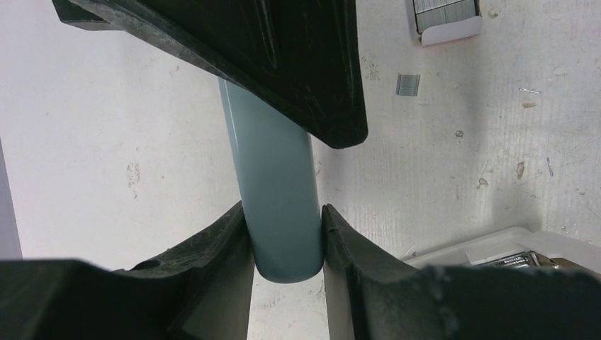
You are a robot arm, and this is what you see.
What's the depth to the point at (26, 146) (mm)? Close to 360 mm.
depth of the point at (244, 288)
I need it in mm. The camera is 113 mm from the point at (244, 288).
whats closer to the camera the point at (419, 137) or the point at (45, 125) The point at (419, 137) is nearer the lens.
